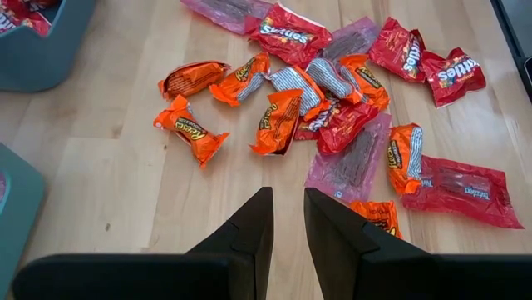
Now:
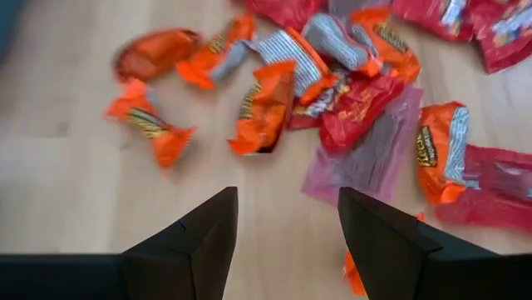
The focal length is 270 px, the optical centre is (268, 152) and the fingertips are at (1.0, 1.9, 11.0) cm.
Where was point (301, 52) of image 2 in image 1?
[304, 84]
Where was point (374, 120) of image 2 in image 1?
[357, 135]
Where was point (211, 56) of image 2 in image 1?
[238, 82]
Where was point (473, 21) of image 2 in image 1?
[424, 69]
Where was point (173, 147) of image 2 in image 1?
[210, 147]
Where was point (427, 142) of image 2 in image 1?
[395, 151]
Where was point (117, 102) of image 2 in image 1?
[164, 112]
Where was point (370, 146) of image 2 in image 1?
[354, 154]
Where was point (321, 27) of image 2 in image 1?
[318, 67]
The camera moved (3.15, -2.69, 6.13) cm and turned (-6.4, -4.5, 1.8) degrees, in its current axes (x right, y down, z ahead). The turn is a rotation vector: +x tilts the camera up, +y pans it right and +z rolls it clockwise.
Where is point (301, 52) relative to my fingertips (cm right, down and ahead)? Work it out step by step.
Match in image 1: (304, 84)
Lens distortion: small
Without the rotation = (304, 84) rotated by (6.4, 4.5, -1.8) degrees = (325, 48)
Disparity in x = 325 − 301 = 24 px
Pixels from centre = 325 − 268 = 57 px
Depth = (focal length × move right − pixels from centre × move ahead) / disparity = (270 × 3.15 − 57 × 6.13) / 24 = (850.5 − 349.41) / 24 = 501.09 / 24 = 20.9 cm
Right of the camera = (x − centre x) × depth / focal length = (301 − 268) × 20.9 / 270 = 2.6 cm
Down from the camera = (y − centre y) × depth / focal length = (52 − 152) × 20.9 / 270 = -7.7 cm
From the fingertips = (right, down, depth) − fingertips = (2.6, -7.7, 20.9) − (1.0, 1.9, 11.0) = (1.6, -9.6, 9.9) cm
Would the fingertips close on that exact spot? no
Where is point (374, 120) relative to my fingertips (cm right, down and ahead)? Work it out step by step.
Match in image 1: (357, 135)
Lens distortion: small
Without the rotation = (357, 135) rotated by (6.4, 4.5, -1.8) degrees = (382, 100)
Disparity in y = 100 − 120 = -20 px
Pixels from centre = 100 − 152 = -52 px
Depth = (focal length × move down − pixels from centre × move ahead) / disparity = (270 × (-2.69) − (-52) × 6.13) / (-20) = (-726.3 − (-318.76)) / (-20) = -407.54 / (-20) = 20.4 cm
Right of the camera = (x − centre x) × depth / focal length = (374 − 268) × 20.4 / 270 = 8.0 cm
Down from the camera = (y − centre y) × depth / focal length = (120 − 152) × 20.4 / 270 = -2.4 cm
From the fingertips = (right, down, depth) − fingertips = (8.0, -2.4, 20.4) − (1.0, 1.9, 11.0) = (7.0, -4.3, 9.4) cm
Would the fingertips close on that exact spot? no
